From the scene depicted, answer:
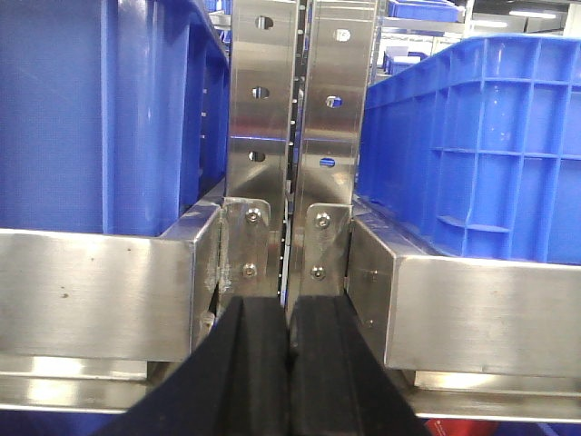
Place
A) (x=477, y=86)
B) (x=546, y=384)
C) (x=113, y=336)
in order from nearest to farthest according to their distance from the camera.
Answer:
(x=113, y=336) < (x=546, y=384) < (x=477, y=86)

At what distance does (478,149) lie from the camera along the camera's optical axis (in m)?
0.31

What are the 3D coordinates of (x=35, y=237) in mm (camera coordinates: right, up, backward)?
(-132, -21, -242)

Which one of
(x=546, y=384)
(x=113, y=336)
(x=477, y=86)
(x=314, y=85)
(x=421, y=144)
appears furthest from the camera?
(x=421, y=144)

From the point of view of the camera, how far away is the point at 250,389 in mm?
80

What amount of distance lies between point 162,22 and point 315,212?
0.578 feet

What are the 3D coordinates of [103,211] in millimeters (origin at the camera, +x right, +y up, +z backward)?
(-106, -8, -269)

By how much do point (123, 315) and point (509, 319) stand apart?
214 mm

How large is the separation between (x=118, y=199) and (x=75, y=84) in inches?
2.80

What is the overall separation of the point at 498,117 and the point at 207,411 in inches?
11.73

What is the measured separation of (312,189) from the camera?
0.36 m

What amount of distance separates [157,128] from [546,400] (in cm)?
29.3

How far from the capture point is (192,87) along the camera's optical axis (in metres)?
0.35

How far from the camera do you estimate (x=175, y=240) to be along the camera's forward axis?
9.57 inches

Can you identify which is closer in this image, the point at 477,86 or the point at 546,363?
the point at 546,363

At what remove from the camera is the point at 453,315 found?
25.4cm

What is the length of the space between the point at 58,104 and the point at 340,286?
25.2cm

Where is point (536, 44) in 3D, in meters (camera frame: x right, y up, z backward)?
(0.165, 0.100, -0.295)

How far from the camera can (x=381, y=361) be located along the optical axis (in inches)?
11.87

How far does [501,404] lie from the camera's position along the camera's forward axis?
0.878 feet

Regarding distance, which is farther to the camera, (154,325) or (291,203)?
(291,203)

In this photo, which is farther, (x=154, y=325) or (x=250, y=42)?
(x=250, y=42)

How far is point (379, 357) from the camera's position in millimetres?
303
